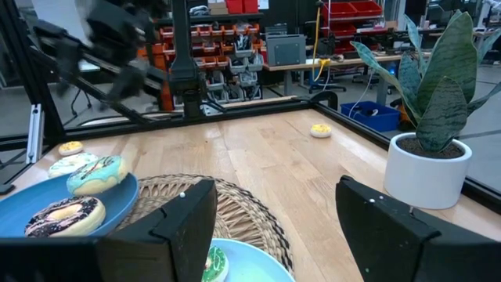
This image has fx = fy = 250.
How much reach is still needed along the approach axis to get level with the teal donut? No need to be exact.
Answer: Roughly 22 centimeters
Where does the teal donut sit laterally compared with the fingertips? No need to be exact.
Answer: Left 23 centimeters
